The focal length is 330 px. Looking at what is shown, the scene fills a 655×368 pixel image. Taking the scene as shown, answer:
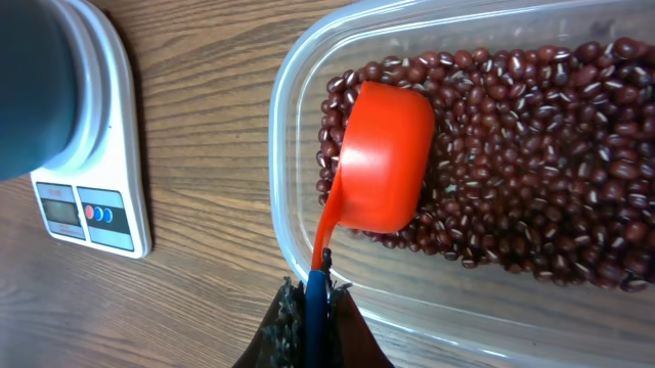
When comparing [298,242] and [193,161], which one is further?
[193,161]

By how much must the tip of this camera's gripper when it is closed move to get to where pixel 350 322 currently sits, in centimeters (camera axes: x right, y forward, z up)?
(0.6, -2.5, 0.5)

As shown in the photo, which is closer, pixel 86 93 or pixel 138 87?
pixel 86 93

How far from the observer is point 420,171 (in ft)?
0.45

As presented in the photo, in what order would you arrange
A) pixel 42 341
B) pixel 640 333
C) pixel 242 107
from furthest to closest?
pixel 42 341 > pixel 242 107 > pixel 640 333

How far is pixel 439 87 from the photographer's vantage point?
0.14 meters

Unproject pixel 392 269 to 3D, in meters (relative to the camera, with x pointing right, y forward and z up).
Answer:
(0.040, 0.196, -0.051)

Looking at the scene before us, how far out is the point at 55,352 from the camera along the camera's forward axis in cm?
40.9

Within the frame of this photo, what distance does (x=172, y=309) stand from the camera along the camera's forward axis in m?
0.29

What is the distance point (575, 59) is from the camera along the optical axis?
12.1 cm

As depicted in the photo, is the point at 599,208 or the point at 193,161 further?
the point at 193,161

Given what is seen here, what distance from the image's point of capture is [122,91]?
25.6cm

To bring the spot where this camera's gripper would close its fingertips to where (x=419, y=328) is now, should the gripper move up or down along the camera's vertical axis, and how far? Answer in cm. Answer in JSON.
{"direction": "down", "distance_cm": 5.1}

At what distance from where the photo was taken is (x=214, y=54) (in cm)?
23.4

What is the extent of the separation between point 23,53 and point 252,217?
173 millimetres

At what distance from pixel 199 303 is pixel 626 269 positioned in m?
0.28

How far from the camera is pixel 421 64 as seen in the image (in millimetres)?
141

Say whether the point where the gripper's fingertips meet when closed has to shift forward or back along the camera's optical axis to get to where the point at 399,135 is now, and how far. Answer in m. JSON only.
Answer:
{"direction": "forward", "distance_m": 0.034}

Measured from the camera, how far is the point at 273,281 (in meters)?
0.24

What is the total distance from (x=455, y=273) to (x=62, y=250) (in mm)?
411

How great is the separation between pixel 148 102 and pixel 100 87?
0.112ft

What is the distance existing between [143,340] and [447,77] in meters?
0.35

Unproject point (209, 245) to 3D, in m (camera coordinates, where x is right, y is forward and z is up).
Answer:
(-0.091, 0.262, -0.050)

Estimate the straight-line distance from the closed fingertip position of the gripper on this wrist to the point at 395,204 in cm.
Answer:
5.5

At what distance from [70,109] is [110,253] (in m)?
0.15

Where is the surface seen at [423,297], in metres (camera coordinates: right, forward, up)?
(0.056, 0.189, -0.066)

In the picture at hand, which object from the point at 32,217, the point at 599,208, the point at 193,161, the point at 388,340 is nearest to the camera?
the point at 599,208
